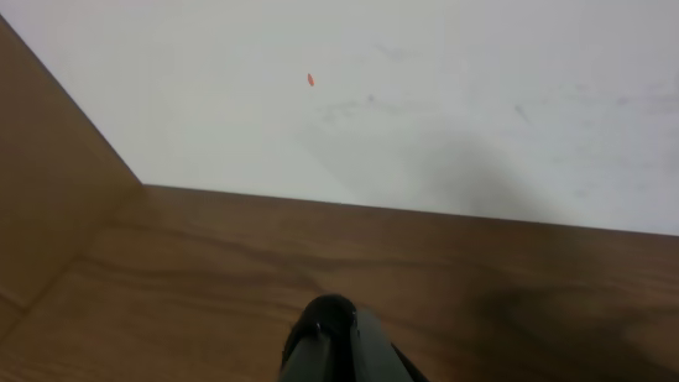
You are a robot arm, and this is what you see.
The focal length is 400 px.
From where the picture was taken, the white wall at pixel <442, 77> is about 32.2 cm away.
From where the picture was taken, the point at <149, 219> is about 55.3 cm away.
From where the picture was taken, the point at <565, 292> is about 34.4 cm away.
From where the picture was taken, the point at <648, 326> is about 30.8 cm away.
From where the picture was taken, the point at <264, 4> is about 32.6 cm away.
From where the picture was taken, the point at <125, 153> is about 56.5 cm away.
